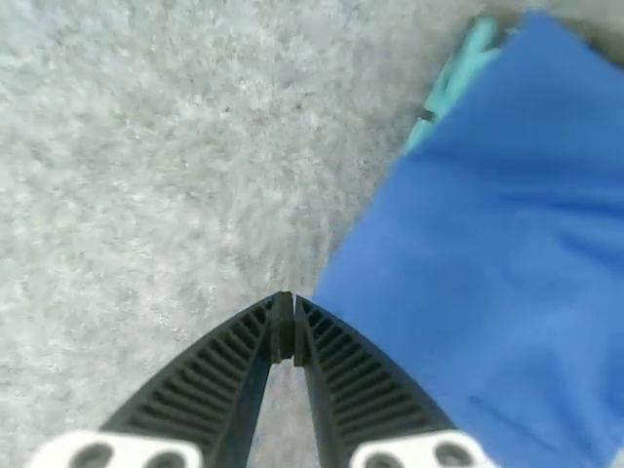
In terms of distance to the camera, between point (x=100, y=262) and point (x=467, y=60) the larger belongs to point (x=100, y=262).
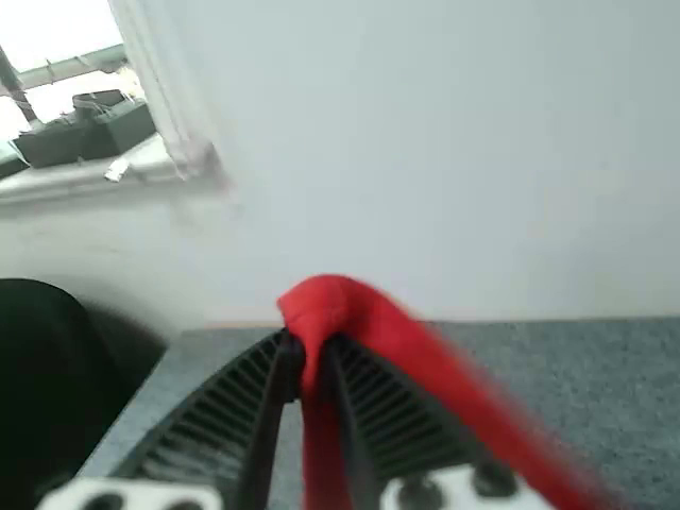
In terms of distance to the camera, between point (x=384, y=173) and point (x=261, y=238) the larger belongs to point (x=261, y=238).
